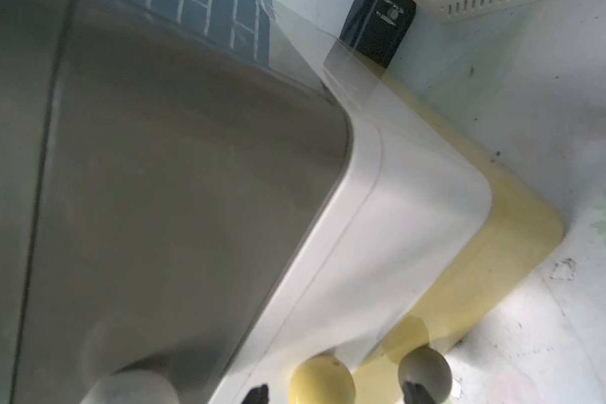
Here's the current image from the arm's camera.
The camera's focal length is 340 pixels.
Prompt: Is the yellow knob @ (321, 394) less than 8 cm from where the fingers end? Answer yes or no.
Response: yes

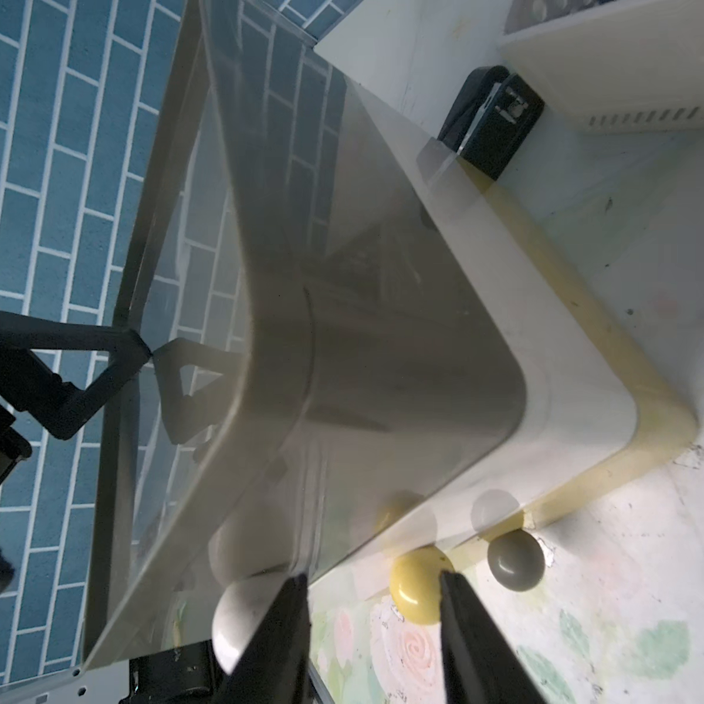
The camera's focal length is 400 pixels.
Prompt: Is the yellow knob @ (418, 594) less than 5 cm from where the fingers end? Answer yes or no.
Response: no

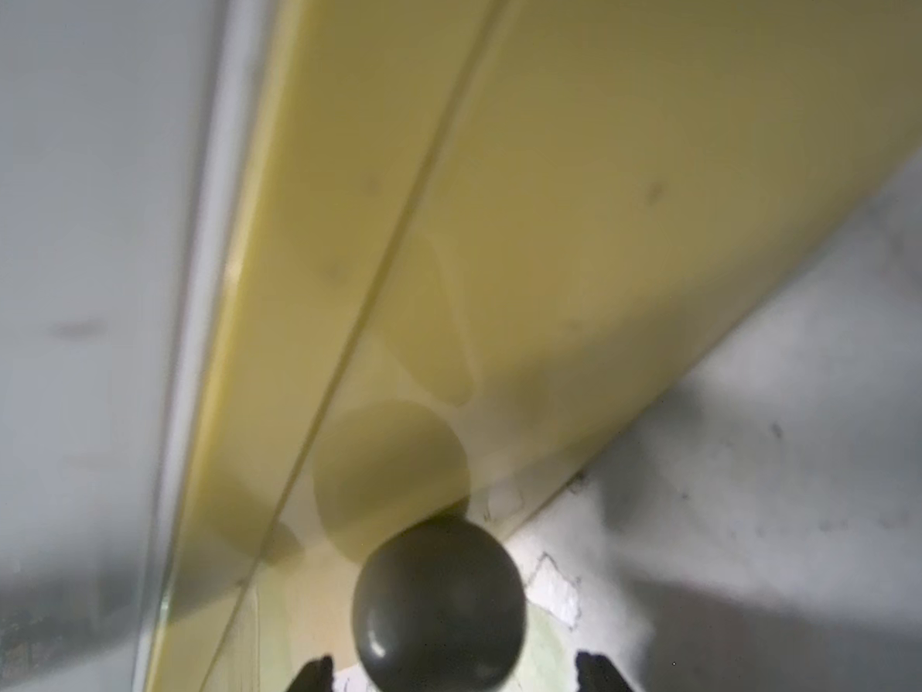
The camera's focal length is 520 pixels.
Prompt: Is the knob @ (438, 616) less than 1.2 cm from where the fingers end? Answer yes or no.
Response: no

